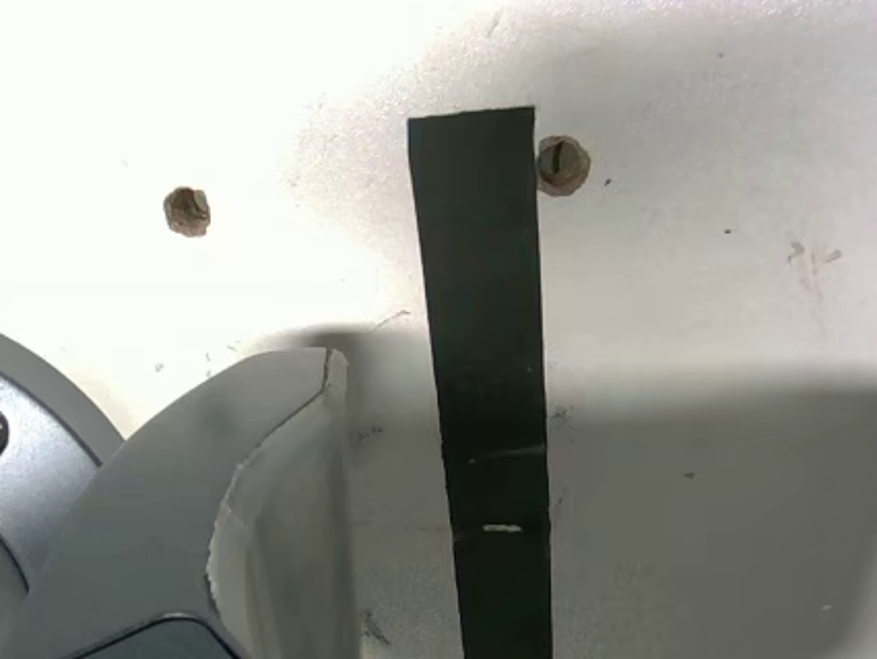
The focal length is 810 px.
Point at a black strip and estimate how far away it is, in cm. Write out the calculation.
Pixel: (492, 393)
Edge pixels: (438, 398), (543, 394)
Apparent size = √((543 − 438)² + (398 − 394)²) = 105 px
True size ≈ 1.9 cm
Distance = focal length × true size ÷ apparent size = 810 × 1.9 ÷ 105 = 14.7 cm
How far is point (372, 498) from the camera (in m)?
0.17
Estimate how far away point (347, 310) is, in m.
0.15
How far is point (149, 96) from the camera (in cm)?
13.5
